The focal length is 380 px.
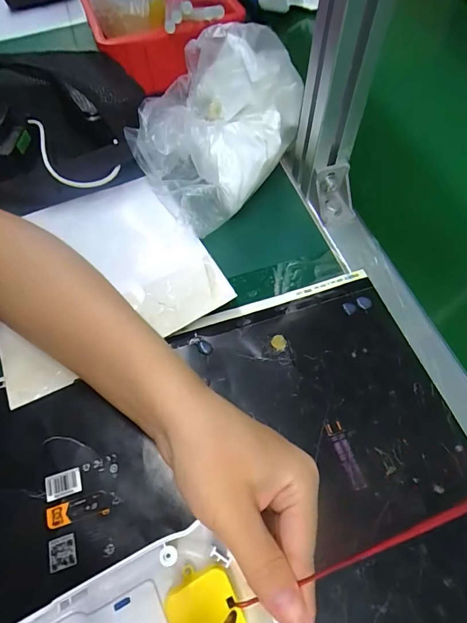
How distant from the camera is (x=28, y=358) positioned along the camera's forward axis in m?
0.313

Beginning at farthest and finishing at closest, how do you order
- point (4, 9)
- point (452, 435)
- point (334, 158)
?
point (4, 9) > point (334, 158) > point (452, 435)

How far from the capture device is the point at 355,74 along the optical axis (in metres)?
0.291

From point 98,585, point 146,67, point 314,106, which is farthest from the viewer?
point 146,67

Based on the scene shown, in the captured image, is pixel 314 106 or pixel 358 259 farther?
pixel 358 259

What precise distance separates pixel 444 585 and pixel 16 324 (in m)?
0.336

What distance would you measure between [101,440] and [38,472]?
0.153ft

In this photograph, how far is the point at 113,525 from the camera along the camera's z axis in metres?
0.254

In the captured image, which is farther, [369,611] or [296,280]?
[296,280]

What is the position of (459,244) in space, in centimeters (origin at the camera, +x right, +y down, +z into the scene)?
(40.3, -11.9, 68.0)

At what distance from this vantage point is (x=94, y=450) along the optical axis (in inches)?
10.95

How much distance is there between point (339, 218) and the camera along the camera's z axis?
37.7cm

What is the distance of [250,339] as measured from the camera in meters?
0.319

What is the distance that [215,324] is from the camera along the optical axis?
32.5cm

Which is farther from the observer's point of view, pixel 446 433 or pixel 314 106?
pixel 314 106

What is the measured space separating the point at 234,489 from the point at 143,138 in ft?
1.124

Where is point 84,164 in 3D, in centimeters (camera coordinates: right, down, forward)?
(-15.4, -15.1, 39.4)

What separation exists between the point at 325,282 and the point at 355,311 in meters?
0.038

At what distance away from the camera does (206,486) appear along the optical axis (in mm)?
198

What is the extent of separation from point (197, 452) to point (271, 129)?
30.3cm

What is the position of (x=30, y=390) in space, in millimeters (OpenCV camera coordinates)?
(-158, 62, 298)

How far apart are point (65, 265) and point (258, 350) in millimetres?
159

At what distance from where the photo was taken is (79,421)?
0.288 metres
